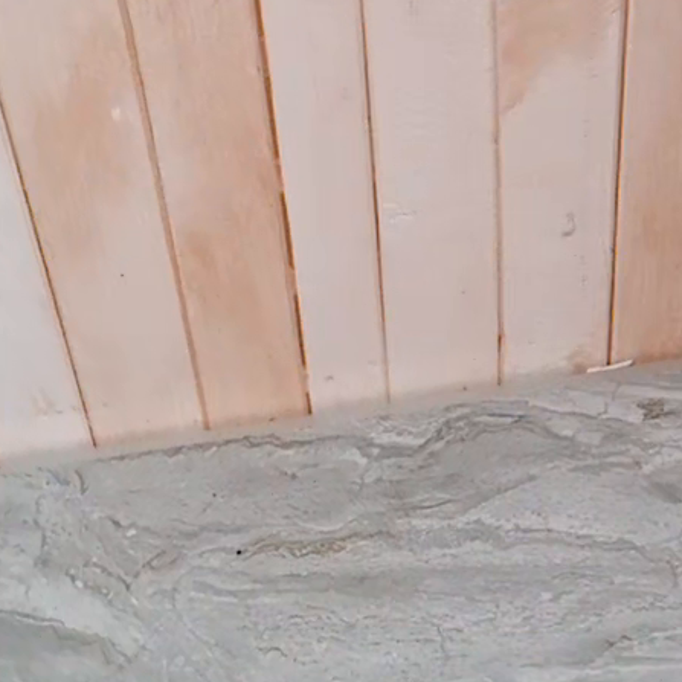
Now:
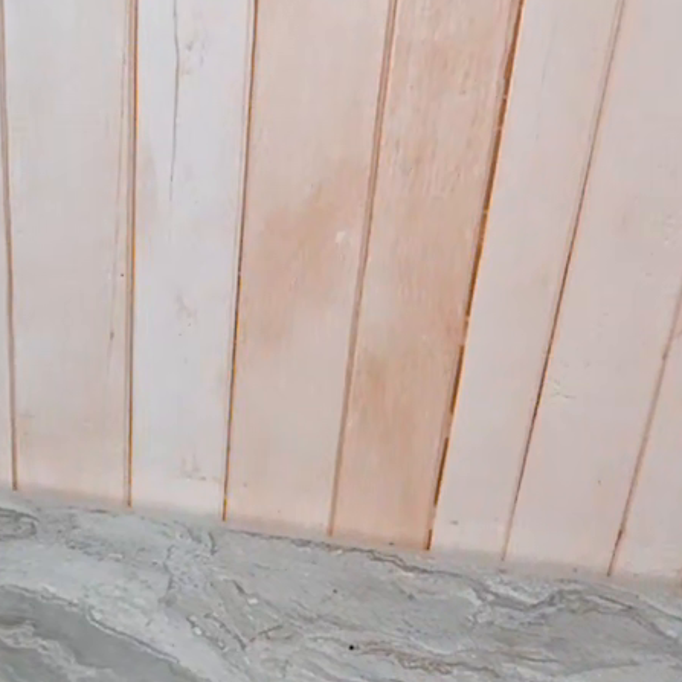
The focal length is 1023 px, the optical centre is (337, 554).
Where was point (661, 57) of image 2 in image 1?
out of view
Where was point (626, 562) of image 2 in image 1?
[514, 365]
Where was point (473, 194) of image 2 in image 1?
[238, 23]
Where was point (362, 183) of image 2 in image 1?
[116, 47]
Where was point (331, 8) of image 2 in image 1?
out of view
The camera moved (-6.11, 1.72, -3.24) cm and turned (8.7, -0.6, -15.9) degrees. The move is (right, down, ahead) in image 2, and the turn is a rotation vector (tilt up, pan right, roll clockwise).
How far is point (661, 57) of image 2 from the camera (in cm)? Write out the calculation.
Match in image 1: out of view, so can't triangulate
Depth ≈ 52.9 cm
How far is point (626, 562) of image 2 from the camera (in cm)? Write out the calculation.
Match in image 1: (514, 365)
Lens distortion: small, but non-square pixels can throw off triangulation
Depth ≈ 64.6 cm
